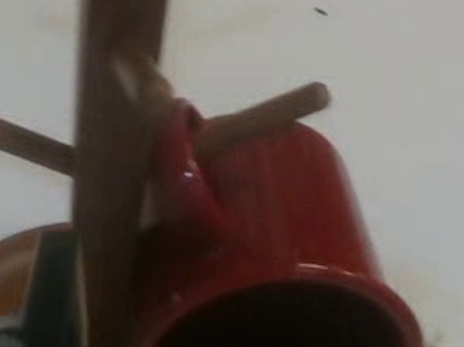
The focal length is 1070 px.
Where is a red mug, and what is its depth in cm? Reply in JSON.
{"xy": [264, 310], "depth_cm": 40.3}
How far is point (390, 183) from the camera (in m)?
0.540
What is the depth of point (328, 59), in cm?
60.9
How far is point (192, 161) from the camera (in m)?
0.344
